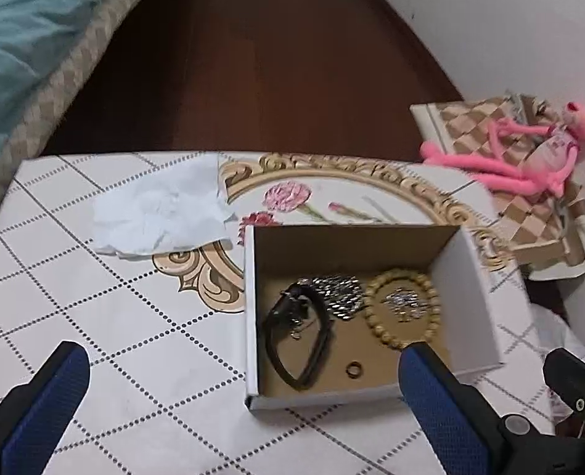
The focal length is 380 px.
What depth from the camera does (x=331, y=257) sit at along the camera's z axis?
0.310 meters

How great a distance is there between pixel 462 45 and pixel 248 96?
821 millimetres

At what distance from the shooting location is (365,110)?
1.227 meters

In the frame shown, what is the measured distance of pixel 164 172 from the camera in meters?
0.360

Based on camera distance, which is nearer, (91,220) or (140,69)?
(91,220)

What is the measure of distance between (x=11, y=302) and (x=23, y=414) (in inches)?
11.09

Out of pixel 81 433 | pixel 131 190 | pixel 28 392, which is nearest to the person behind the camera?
pixel 28 392

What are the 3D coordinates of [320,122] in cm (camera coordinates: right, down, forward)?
(9.5, -36.1, 115.7)

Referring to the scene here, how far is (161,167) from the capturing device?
37.5cm

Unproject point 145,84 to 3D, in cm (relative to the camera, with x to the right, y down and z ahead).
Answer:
(-50.0, -53.8, 117.4)

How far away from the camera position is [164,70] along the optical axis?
1.235 m

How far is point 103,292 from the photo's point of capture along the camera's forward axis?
0.967 feet

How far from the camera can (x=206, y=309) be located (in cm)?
30.2

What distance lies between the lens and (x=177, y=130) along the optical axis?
3.467 feet

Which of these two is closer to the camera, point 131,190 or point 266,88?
point 131,190

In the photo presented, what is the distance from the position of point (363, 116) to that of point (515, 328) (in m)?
1.008

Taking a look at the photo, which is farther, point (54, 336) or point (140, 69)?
point (140, 69)

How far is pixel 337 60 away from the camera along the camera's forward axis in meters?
1.403

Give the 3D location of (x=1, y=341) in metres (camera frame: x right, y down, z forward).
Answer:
(-0.251, 0.094, 0.250)

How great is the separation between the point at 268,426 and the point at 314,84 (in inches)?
48.54

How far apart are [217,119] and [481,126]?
0.763 metres

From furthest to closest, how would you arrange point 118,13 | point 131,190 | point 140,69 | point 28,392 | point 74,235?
point 140,69 > point 118,13 > point 131,190 > point 74,235 > point 28,392

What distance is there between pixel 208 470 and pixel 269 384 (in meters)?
0.081
